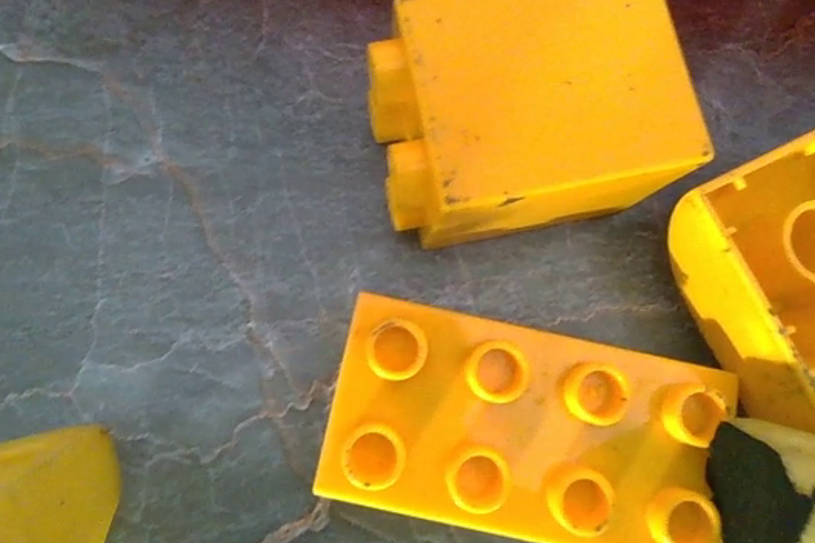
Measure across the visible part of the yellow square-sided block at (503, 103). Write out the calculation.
Actual size ≈ 4.8 cm
Opposite edges: (374, 130), (685, 67)
Size in pixels = √((685 − 374)² + (130 − 67)²) = 317 px
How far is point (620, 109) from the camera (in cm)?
8.2
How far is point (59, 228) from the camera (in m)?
0.107
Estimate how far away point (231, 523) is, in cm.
9.8
